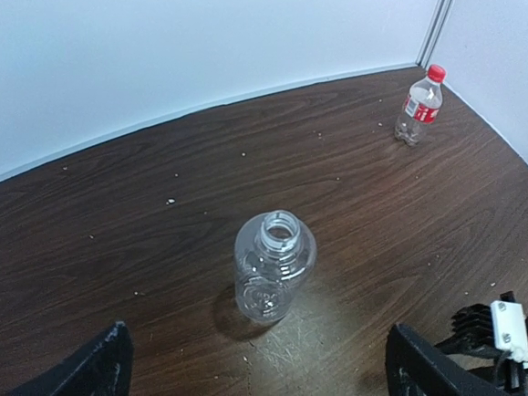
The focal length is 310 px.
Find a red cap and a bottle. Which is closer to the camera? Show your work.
Red cap: pixel (437, 74), depth ≈ 41.2 cm
Bottle: pixel (275, 252), depth ≈ 21.8 cm
Compare the depths: 21.8 < 41.2
Closer: bottle
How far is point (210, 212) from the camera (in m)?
0.42
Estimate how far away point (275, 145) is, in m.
0.51
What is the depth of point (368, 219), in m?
0.42
